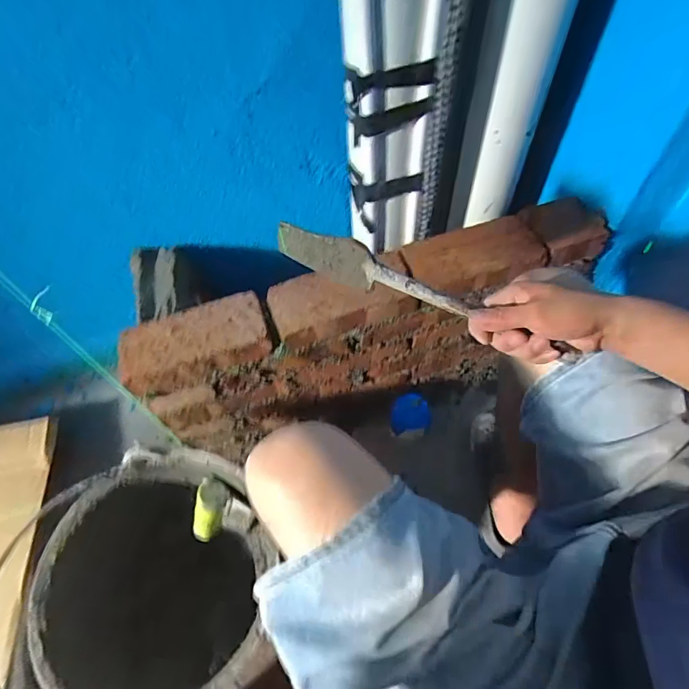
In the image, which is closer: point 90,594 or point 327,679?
point 327,679

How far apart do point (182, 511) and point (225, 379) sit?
252 mm

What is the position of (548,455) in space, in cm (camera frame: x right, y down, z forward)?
(23.0, 12.4, 47.8)

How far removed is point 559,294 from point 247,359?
42.4cm

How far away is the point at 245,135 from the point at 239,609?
0.790 meters

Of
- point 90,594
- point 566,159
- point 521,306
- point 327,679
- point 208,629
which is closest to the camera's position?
point 327,679

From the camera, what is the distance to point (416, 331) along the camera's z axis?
73.7cm

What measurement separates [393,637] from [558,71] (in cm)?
75.9

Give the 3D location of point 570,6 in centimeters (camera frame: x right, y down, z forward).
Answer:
(28.7, -42.9, 54.1)

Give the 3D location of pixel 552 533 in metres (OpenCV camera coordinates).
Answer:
(0.222, 0.202, 0.454)

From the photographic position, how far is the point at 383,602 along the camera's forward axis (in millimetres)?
326

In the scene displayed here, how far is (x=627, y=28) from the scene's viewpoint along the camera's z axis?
2.068ft

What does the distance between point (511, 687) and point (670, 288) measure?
83.0cm

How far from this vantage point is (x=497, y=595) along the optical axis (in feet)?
1.188

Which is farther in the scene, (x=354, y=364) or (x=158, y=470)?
(x=354, y=364)

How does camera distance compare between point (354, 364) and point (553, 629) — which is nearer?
point (553, 629)

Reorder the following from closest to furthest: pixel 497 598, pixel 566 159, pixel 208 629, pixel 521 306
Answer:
pixel 497 598
pixel 521 306
pixel 208 629
pixel 566 159

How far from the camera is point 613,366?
18.16 inches

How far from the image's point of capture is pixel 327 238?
443 millimetres

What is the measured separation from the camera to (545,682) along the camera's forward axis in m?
0.319

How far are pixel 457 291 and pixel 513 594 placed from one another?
441 mm

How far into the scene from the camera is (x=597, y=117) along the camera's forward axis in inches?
29.14

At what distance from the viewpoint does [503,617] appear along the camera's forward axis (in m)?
0.346
